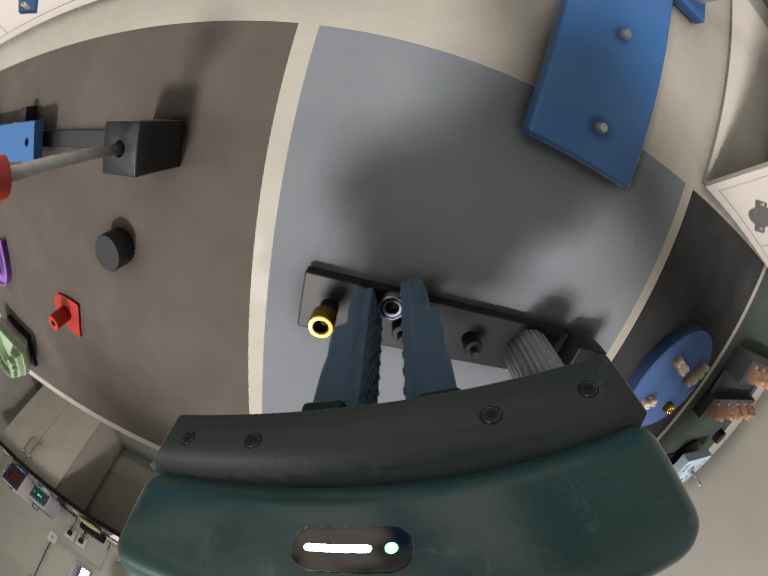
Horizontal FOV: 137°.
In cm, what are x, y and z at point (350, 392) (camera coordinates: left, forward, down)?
(1.0, 8.9, 3.0)

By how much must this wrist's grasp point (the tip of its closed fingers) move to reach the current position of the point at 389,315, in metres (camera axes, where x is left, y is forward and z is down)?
(0.001, 0.000, 0.006)

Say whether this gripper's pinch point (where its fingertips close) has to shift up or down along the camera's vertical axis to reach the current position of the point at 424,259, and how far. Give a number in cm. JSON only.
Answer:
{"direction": "up", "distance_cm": 2.1}

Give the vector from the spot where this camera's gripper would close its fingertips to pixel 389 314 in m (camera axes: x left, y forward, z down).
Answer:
(0.001, 0.000, 0.006)

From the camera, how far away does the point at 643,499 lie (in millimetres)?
29

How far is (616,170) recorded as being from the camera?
11.7 cm

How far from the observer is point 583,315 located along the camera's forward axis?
0.17 meters

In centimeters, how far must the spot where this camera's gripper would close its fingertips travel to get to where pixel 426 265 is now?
2.5

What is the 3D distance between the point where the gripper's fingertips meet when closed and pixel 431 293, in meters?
0.02

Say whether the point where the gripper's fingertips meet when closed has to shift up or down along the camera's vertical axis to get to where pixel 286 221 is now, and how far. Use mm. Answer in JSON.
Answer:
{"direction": "up", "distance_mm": 39}

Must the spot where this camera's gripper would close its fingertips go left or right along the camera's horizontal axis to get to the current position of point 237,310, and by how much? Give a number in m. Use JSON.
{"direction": "left", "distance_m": 0.086}

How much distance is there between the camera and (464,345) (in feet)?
0.52

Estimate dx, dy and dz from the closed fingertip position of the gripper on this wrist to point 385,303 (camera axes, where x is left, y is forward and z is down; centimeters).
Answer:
(0.3, -0.3, 0.0)

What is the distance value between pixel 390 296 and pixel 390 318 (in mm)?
12

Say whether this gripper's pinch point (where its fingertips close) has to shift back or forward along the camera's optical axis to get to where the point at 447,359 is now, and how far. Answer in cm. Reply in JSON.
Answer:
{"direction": "back", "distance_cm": 6.1}

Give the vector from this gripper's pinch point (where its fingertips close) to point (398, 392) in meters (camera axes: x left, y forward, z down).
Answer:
(-0.006, 0.040, 0.058)

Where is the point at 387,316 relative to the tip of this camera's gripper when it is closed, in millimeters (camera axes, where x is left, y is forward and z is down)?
(2, 0, 7)

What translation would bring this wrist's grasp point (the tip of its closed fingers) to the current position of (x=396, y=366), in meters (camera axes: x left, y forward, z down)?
(-0.004, 0.030, 0.039)
